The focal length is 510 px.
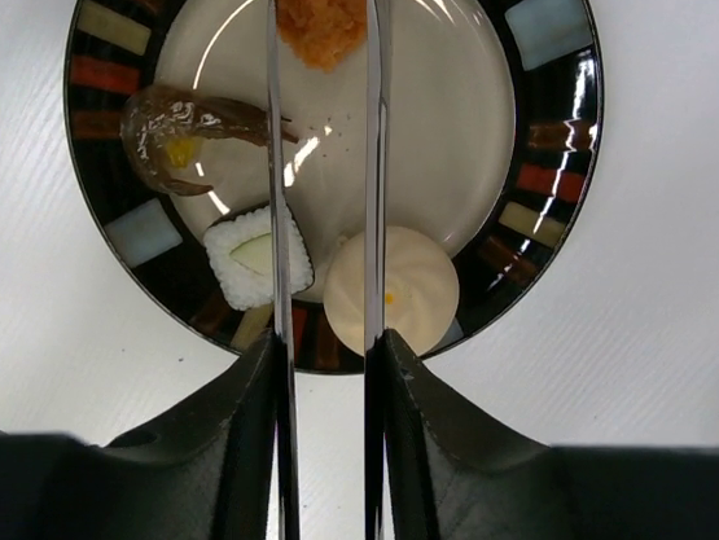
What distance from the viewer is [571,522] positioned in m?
0.035

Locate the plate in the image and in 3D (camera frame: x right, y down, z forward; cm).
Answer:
(551, 23), at (7.5, -9.7, 20.0)

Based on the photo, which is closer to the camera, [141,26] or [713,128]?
[141,26]

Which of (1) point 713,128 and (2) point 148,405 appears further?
(2) point 148,405

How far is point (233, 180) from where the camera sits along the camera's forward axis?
23.0 centimetres

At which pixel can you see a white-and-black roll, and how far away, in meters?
(259,257), 0.217 meters

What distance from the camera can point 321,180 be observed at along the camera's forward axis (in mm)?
232

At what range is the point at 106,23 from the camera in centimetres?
20.0

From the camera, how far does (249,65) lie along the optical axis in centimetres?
21.7

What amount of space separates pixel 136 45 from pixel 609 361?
0.271 m

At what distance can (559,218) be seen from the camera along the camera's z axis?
0.220 meters

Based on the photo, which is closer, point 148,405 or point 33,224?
point 33,224

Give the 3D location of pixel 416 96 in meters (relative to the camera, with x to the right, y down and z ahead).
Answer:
(0.025, -0.075, 0.221)

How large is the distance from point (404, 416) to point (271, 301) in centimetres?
15.7

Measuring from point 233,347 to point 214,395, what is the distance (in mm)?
151

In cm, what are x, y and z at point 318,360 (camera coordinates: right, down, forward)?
(-2.0, 4.3, 24.3)

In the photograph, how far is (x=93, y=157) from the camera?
21.4 centimetres

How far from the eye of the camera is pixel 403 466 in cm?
9.2

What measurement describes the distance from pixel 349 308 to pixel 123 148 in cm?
12.1
